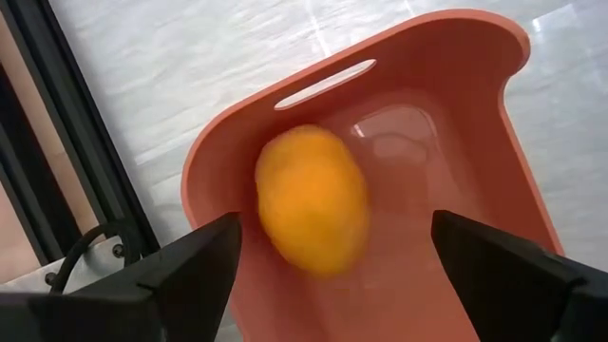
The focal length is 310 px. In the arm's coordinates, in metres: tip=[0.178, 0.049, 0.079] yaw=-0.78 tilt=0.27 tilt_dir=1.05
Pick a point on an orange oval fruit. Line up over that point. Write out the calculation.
Orange oval fruit: pixel (312, 199)
Spot straight below the gripper: (333, 207)
Gap right in the picture ≈ -0.011 m
Gap up in the picture ≈ 0.004 m
Picture right, in the arm's axes = (cos(yaw), sin(yaw)) = (cos(-0.78), sin(-0.78)) = (0.711, -0.703)
Picture up, in the arm's axes = (-sin(yaw), cos(yaw)) = (0.703, 0.711)
Move = gap right × picture right + gap up × picture up = -0.011 × (0.711, -0.703) + 0.004 × (0.703, 0.711) = (-0.005, 0.011) m
Target = tip + move = (0.178, 0.049) + (-0.005, 0.011) = (0.173, 0.060) m
Distance to move = √((-0.005)² + 0.011²) = 0.012 m
Lined up before the move (within 0.02 m)? 0.012 < 0.02, so yes
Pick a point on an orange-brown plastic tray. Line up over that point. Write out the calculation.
Orange-brown plastic tray: pixel (494, 142)
Spot straight below the gripper: (333, 207)
Gap right in the picture ≈ 0.077 m
Gap up in the picture ≈ 0.031 m
Picture right, in the arm's axes = (cos(yaw), sin(yaw)) = (cos(-0.78), sin(-0.78)) = (0.711, -0.703)
Picture up, in the arm's axes = (-sin(yaw), cos(yaw)) = (0.703, 0.711)
Move = gap right × picture right + gap up × picture up = 0.077 × (0.711, -0.703) + 0.031 × (0.703, 0.711) = (0.077, -0.032) m
Target = tip + move = (0.178, 0.049) + (0.077, -0.032) = (0.255, 0.017) m
Distance to move = √(0.077² + (-0.032)²) = 0.083 m
Lined up before the move (within 0.02 m)? 0.083 ≥ 0.02, so no
